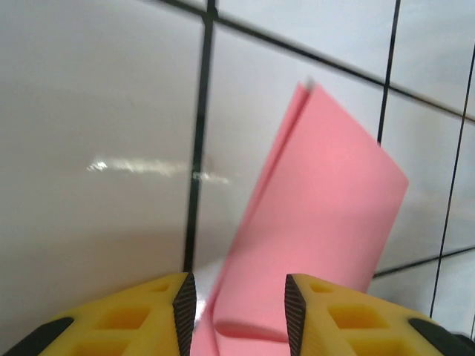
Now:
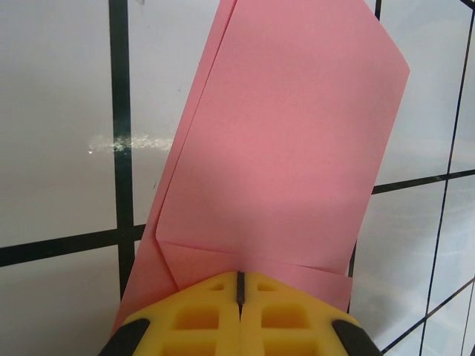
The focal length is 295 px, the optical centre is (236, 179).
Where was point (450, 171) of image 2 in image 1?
[443, 252]
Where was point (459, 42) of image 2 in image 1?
[450, 146]
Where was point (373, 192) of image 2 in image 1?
[372, 278]
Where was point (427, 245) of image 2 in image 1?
hidden
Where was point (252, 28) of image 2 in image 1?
[283, 171]
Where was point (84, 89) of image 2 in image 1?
[168, 232]
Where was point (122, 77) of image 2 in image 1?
[192, 221]
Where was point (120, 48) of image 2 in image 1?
[194, 202]
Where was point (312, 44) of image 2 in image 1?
[326, 173]
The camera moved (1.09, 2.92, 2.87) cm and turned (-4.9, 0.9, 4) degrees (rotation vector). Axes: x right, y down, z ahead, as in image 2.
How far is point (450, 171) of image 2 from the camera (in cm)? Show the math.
In image 1: (443, 252)
Lens distortion: small
Without the rotation = (443, 252) rotated by (4.9, -0.9, -4) degrees = (437, 211)
Disparity in y = 211 - 171 = 40 px
Pixels from centre = 211 - 179 = 32 px
Depth = (focal length * move down - pixels from centre * move ahead) / disparity = (295 * 2.92 - 32 * 2.87) / 40 = (861.4 - 91.84) / 40 = 769.56 / 40 = 19.2 cm
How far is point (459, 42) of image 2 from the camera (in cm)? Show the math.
In image 1: (450, 146)
Lens distortion: small
Without the rotation = (450, 146) rotated by (4.9, -0.9, -4) degrees = (443, 106)
Disparity in y = 106 - 42 = 64 px
Pixels from centre = 106 - 179 = -73 px
Depth = (focal length * move down - pixels from centre * move ahead) / disparity = (295 * 2.92 - (-73) * 2.87) / 64 = (861.4 - (-209.51)) / 64 = 1070.91 / 64 = 16.7 cm
